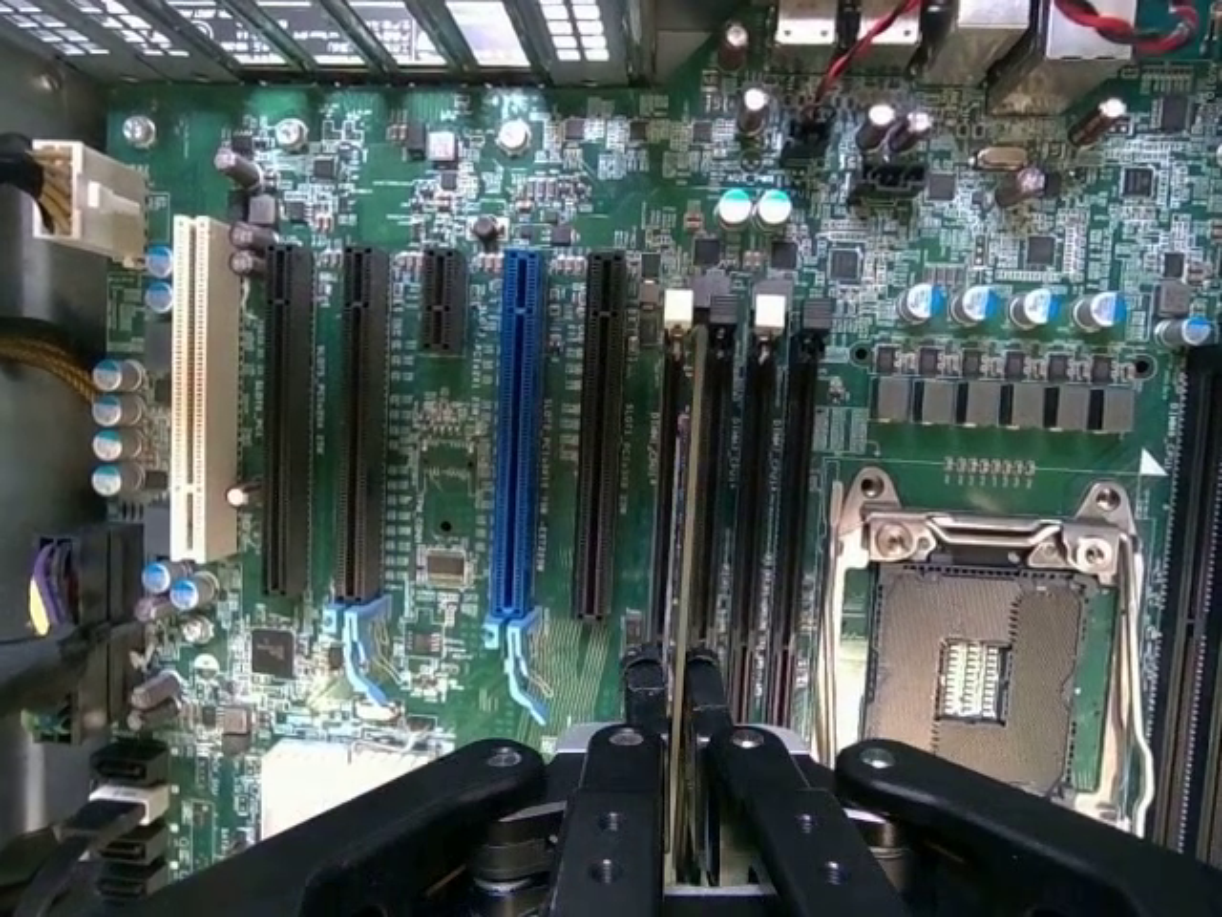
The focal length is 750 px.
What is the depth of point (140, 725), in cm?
19.7
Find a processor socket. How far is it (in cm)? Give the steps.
Location: (986, 660)
Opposite edges: (819, 636), (1139, 655)
Size in pixels = √((1139 - 819)² + (655 - 636)²) = 321 px
Actual size ≈ 7.5 cm
Depth = focal length · actual size / size in pixels = 750 · 7.5 / 321 = 17.5 cm
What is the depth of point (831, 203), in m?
0.182
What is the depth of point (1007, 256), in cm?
17.9
